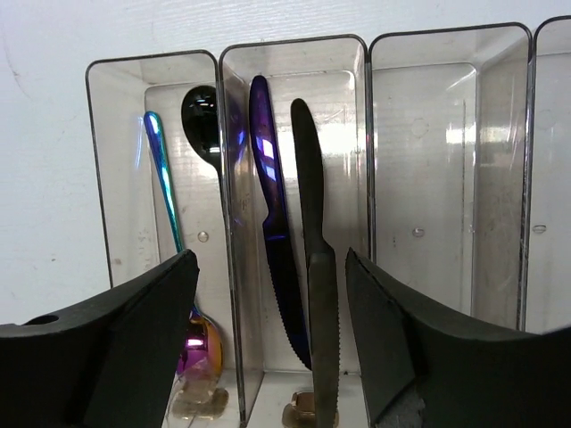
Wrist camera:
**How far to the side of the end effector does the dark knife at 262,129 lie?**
left by 0.4 in

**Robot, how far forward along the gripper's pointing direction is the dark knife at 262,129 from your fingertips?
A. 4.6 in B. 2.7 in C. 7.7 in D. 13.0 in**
A

